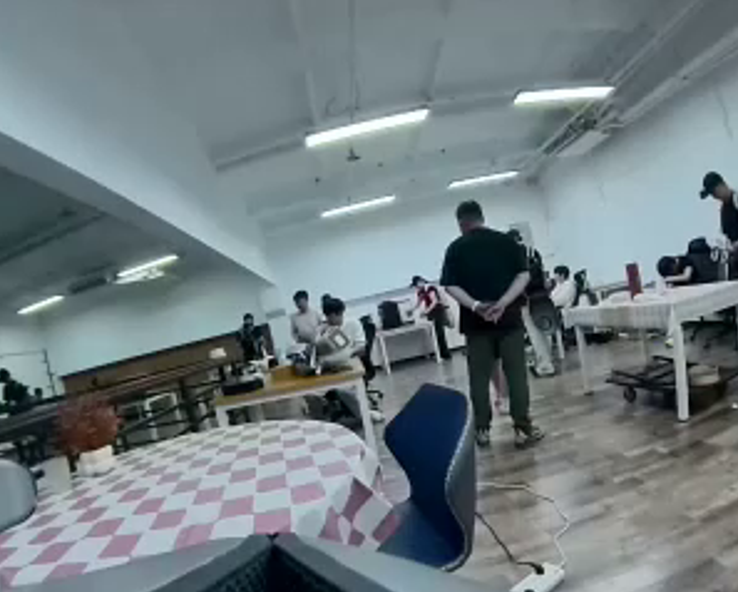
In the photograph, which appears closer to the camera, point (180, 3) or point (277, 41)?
point (180, 3)

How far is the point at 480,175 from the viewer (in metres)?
6.241

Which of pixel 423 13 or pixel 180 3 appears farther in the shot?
pixel 423 13

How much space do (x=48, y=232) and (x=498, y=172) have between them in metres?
6.912

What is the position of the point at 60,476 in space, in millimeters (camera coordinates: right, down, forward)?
(-836, 489, 736)

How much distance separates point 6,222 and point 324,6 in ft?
14.833

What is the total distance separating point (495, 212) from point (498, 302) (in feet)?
13.839

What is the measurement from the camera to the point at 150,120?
8.730 ft

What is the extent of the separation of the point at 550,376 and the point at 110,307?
20.394 ft

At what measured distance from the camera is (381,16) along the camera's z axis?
3.200 m

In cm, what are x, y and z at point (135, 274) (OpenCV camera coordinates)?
(-361.7, -42.3, 517.8)

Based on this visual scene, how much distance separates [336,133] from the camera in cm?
348.0

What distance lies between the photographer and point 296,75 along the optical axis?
367.2 cm

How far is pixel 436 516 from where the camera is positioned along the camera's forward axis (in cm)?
98.5

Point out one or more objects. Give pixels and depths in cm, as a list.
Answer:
- chair (433, 468): 98.8 cm

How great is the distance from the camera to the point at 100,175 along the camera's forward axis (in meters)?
1.803

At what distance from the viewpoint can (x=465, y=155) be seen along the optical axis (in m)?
6.169

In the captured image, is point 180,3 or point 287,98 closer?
point 180,3
